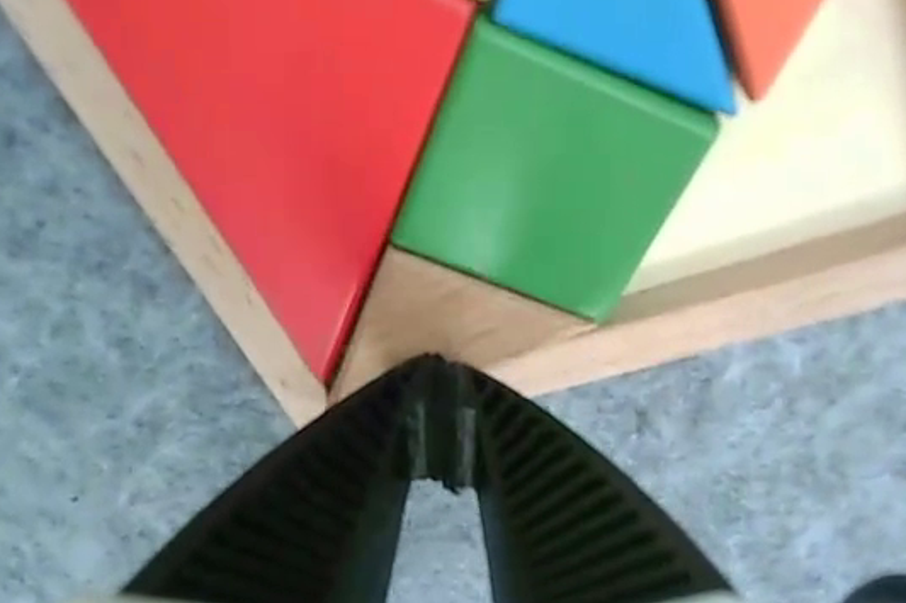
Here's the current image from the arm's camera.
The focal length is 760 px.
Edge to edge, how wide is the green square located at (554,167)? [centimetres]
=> 3.4 cm
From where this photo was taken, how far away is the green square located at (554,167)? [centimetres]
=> 10.5 cm
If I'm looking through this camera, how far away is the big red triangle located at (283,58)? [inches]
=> 3.9 in
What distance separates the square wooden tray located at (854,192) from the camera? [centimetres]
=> 11.2 cm
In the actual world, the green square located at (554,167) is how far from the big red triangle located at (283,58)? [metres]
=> 0.039 m
